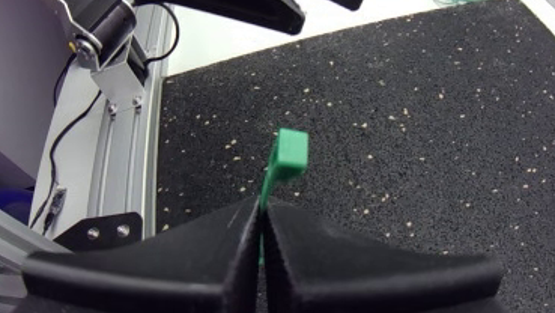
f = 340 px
- the spot at (178, 155) distance from lens: 39.0 cm
- lens-to-spot at (41, 18) distance: 149.6 cm
- distance between the spot at (530, 297) and the spot at (403, 14): 41.7 cm
- farther target (the spot at (527, 252), the spot at (72, 172)): The spot at (72, 172)
- nearer item, the spot at (399, 88) vs the spot at (530, 297): The spot at (530, 297)
